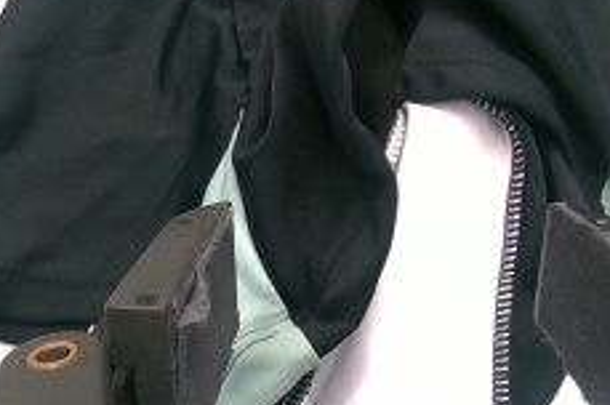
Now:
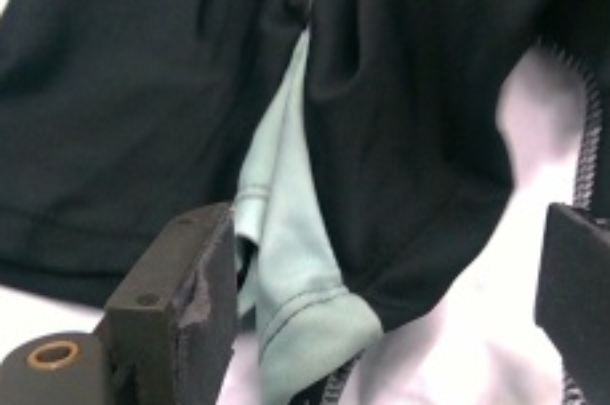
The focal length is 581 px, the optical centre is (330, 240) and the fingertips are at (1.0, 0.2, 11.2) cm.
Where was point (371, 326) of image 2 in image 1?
[308, 355]
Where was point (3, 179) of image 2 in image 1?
out of view
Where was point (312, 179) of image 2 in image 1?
[248, 228]
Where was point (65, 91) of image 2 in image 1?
[32, 149]
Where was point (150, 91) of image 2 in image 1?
[114, 145]
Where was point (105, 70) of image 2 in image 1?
[70, 127]
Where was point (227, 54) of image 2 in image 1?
[186, 107]
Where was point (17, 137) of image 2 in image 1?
out of view
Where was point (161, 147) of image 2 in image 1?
[124, 198]
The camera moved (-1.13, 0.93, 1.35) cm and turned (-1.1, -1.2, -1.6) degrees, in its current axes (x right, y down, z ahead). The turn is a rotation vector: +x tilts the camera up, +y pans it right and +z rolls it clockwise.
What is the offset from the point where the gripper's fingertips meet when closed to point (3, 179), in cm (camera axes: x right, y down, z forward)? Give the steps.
Match in image 1: out of view, so can't triangulate
Estimated depth: about 15.5 cm
Right of the camera = (x - centre x) * depth / focal length = (3 - 330) * 15.5 / 581 = -8.7 cm
Down from the camera = (y - centre y) * depth / focal length = (179 - 240) * 15.5 / 581 = -1.6 cm
Offset = (right, down, depth) - fingertips = (-8.7, -1.6, 15.5) - (1.0, 0.2, 11.2) = (-9.7, -1.8, 4.3) cm
Between the fingers? no
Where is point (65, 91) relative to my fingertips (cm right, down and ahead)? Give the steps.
Match in image 1: (32, 149)
Lens distortion: small
With the camera's turn undone = (32, 149) rotated by (1.1, 1.2, 1.6) degrees = (49, 130)
Parallax in y = 130 - 91 = 39 px
Pixels from centre = 130 - 240 = -110 px
Depth = (focal length * move down - pixels from centre * move ahead) / parallax = (581 * 0.93 - (-110) * 1.35) / 39 = (540.33 - (-148.5)) / 39 = 688.83 / 39 = 17.7 cm
Right of the camera = (x - centre x) * depth / focal length = (65 - 330) * 17.7 / 581 = -8.1 cm
Down from the camera = (y - centre y) * depth / focal length = (91 - 240) * 17.7 / 581 = -4.5 cm
Offset = (right, down, depth) - fingertips = (-8.1, -4.5, 17.7) - (1.0, 0.2, 11.2) = (-9.1, -4.7, 6.5) cm
Between the fingers? no
